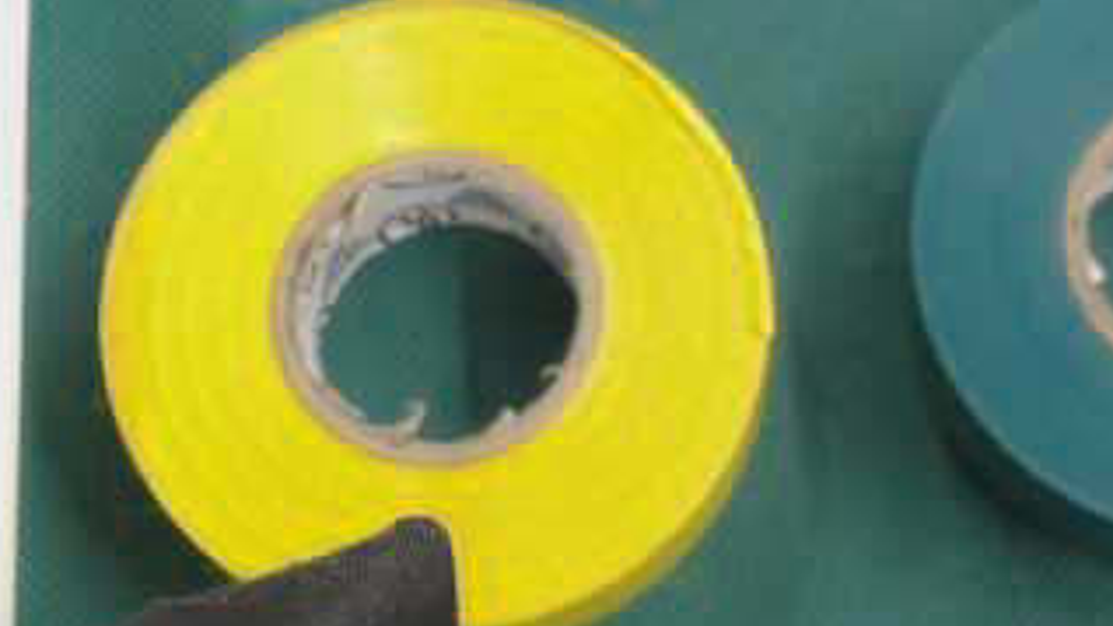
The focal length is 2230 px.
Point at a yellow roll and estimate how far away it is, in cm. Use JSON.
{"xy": [393, 117], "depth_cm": 25.0}
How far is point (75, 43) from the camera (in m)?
0.269
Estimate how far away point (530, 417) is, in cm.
24.2
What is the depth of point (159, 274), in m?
0.244
